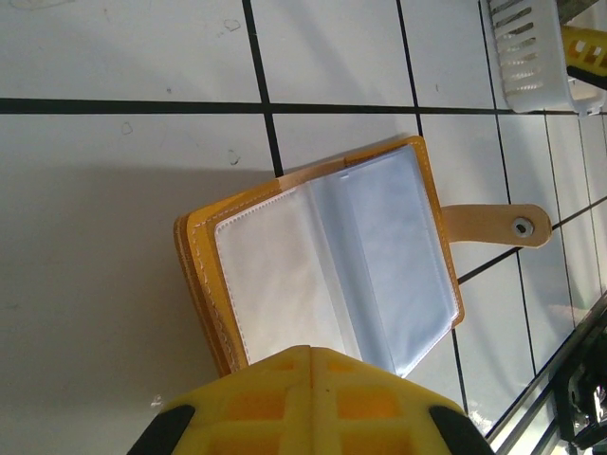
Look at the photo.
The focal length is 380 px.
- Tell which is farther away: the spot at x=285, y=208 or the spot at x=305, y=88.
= spot at x=305, y=88
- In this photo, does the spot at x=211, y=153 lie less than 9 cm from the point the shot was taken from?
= no
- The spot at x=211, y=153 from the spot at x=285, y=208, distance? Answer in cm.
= 3.1
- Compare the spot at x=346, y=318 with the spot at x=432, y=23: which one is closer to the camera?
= spot at x=346, y=318
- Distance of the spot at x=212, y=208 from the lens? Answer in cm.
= 11.6
